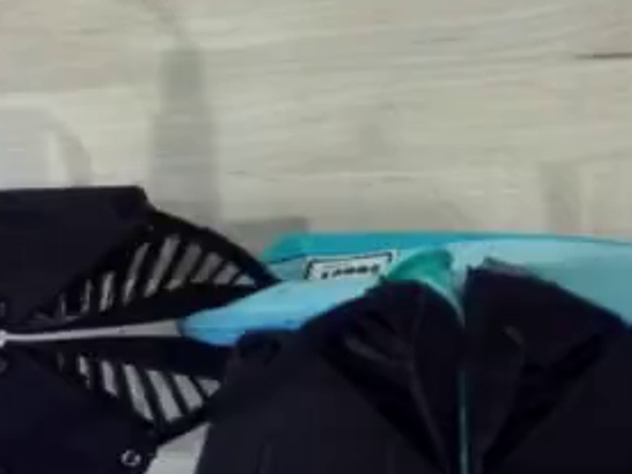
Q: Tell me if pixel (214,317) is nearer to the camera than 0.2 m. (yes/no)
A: No
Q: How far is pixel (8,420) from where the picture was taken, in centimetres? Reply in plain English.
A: Pixel (8,420) lies at roughly 26.1 cm from the camera.
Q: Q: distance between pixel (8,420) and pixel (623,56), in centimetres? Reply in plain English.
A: A straight line from pixel (8,420) to pixel (623,56) would be 25.7 cm long.
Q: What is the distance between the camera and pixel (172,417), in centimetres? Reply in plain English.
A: From the viewpoint of this photo, pixel (172,417) is 28.0 cm away.
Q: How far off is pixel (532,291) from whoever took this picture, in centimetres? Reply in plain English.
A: Relative to the camera, pixel (532,291) sits at a depth of 15.9 cm.
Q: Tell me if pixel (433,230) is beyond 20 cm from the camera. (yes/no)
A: Yes
